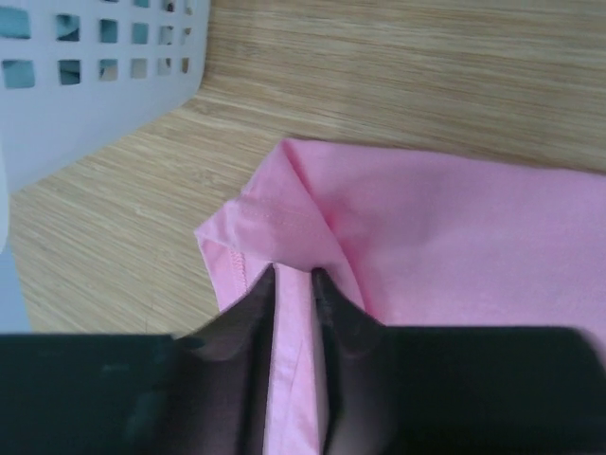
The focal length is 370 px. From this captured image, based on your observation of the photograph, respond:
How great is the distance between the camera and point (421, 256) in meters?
0.145

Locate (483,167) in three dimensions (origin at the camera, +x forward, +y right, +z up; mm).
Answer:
(125, 61, 21)

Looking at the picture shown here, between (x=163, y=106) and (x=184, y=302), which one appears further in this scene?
(x=184, y=302)

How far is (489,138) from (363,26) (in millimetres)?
58

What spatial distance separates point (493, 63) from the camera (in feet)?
0.375

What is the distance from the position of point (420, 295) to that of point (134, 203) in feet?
0.567

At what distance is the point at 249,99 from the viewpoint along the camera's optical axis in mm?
161

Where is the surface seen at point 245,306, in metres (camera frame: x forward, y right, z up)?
(0.101, -0.016, -0.021)

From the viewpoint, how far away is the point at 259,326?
0.087m

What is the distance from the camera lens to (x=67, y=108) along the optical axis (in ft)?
0.326

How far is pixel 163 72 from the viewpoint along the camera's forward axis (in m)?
0.134

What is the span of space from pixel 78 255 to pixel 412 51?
272mm

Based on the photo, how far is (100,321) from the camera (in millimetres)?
297

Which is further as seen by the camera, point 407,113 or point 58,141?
point 407,113

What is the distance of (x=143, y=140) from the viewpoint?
8.02 inches

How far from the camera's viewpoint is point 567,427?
30 millimetres

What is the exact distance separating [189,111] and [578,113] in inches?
6.14

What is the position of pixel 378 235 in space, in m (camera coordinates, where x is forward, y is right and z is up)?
(0.151, 0.030, -0.002)

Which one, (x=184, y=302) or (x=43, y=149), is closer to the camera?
(x=43, y=149)

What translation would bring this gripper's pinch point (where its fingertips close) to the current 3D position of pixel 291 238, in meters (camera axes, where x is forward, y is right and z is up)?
(0.025, -0.003, 0.014)

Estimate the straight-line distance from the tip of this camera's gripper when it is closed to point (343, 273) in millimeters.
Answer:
23

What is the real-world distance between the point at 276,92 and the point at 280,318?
114mm

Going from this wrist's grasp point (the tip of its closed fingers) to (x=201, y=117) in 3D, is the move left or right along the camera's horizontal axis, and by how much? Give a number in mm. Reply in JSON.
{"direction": "left", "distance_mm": 46}

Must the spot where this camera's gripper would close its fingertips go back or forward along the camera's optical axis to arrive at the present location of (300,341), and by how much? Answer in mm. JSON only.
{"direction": "forward", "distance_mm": 45}

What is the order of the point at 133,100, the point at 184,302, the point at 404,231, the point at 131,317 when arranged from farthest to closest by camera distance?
the point at 131,317, the point at 184,302, the point at 404,231, the point at 133,100

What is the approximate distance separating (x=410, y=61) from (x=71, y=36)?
0.101 m

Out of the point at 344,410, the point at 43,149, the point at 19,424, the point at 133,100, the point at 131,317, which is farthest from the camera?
the point at 131,317
